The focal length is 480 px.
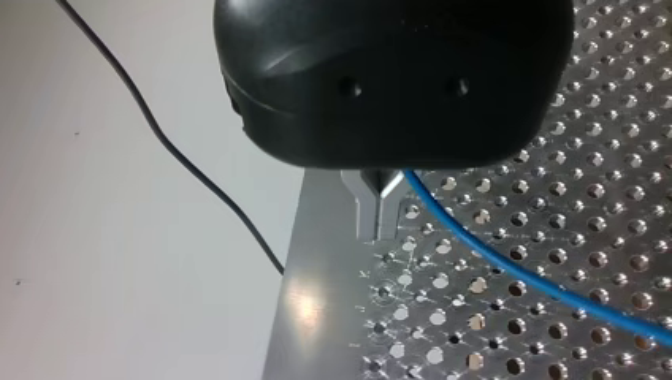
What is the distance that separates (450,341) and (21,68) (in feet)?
5.164

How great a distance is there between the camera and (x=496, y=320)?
0.840 feet

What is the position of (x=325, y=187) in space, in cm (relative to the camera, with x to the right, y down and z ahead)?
(-1.0, -1.1, 30.7)

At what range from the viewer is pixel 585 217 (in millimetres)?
267

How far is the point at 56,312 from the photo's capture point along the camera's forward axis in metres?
1.059

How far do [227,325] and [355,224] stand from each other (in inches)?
27.80

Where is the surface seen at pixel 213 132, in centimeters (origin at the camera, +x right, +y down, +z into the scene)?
(-27.5, -15.6, 103.3)

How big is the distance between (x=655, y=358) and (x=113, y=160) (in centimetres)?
121.1

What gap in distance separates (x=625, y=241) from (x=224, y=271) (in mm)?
819

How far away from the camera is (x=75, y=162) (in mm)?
1221

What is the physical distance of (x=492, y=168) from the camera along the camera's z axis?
0.289 m

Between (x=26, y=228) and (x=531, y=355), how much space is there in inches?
49.75

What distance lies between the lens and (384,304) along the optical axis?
0.271m

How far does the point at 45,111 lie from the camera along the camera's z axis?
1309 millimetres

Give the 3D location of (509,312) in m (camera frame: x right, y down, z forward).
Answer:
(0.089, 0.057, 0.256)

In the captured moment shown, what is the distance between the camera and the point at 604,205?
0.879 ft

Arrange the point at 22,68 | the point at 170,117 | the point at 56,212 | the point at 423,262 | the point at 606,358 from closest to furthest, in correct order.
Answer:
the point at 606,358 < the point at 423,262 < the point at 170,117 < the point at 56,212 < the point at 22,68

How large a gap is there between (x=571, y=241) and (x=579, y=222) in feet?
0.037

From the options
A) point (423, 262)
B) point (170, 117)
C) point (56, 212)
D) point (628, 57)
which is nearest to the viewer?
point (423, 262)

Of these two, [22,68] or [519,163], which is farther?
[22,68]

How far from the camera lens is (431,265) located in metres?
0.274

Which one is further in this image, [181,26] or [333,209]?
[181,26]

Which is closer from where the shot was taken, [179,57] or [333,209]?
[333,209]
